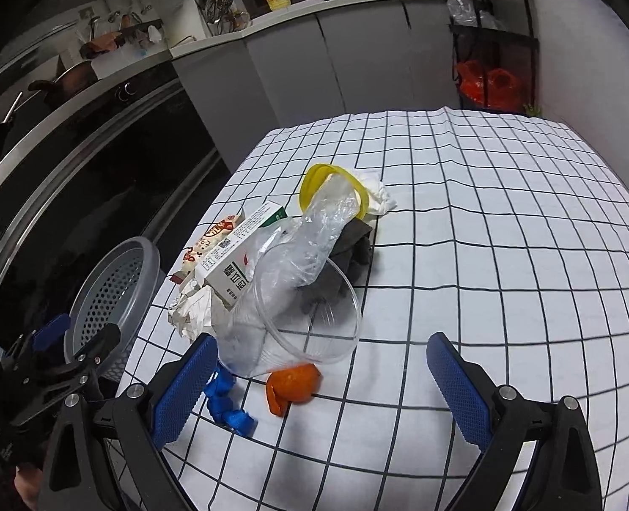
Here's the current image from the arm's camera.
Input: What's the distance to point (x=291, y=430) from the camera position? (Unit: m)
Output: Around 0.155 meters
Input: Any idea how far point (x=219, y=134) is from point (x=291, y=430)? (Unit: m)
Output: Around 0.940 meters
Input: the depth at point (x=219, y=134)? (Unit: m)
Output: Around 0.830 meters
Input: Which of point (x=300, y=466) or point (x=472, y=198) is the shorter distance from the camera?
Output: Point (x=300, y=466)
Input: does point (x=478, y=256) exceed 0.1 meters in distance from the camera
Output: Yes
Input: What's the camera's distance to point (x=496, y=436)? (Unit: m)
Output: Around 0.042 meters
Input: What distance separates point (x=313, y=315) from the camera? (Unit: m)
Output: Around 0.215 meters
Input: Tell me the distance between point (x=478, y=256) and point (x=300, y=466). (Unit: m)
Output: Around 0.222 meters
